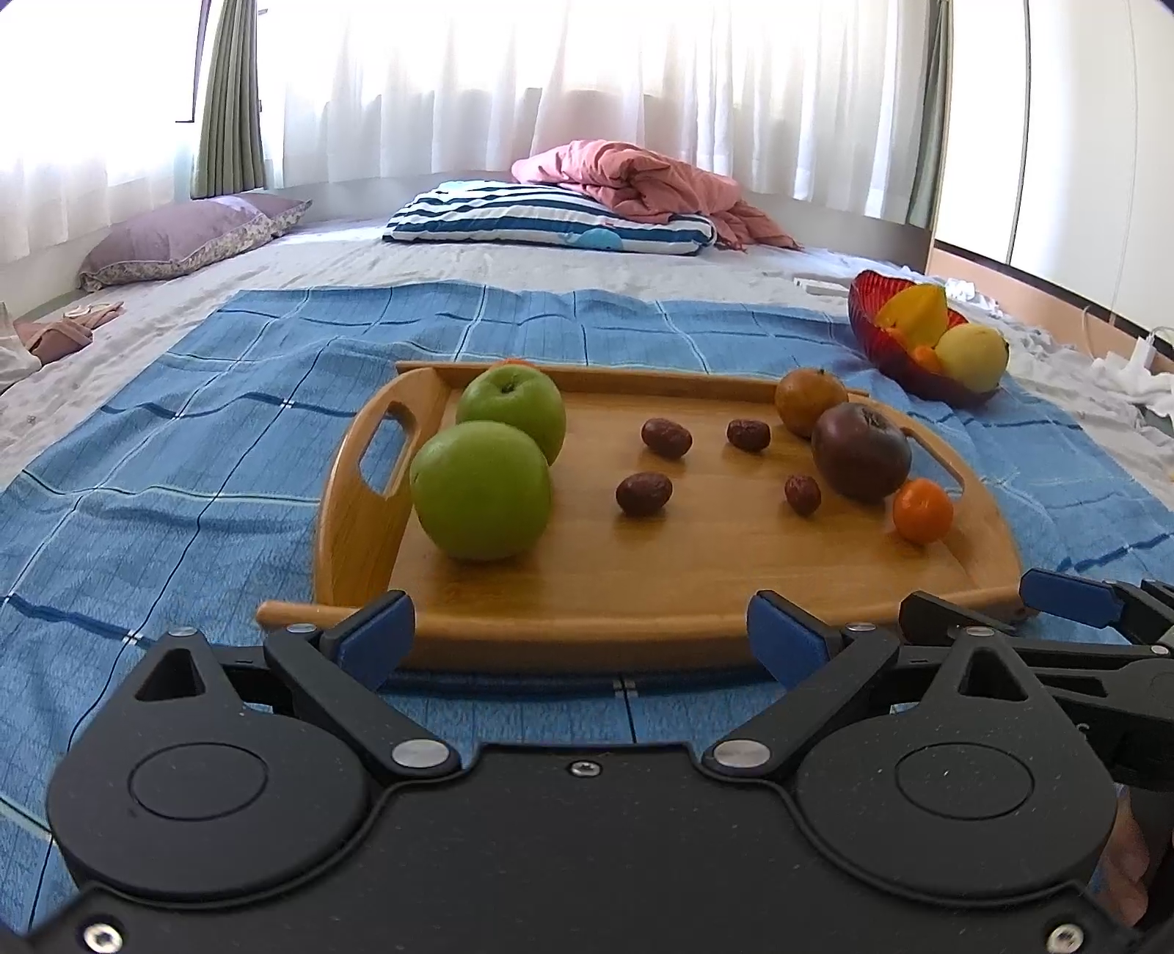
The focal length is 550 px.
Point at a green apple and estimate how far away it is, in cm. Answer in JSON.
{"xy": [478, 478], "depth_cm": 21.5}
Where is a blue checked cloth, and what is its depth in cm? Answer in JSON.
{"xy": [177, 508], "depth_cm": 24.2}
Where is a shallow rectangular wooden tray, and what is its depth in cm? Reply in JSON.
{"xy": [609, 591], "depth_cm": 22.9}
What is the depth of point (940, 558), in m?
0.257
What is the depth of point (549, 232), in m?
1.041
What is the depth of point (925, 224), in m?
1.494
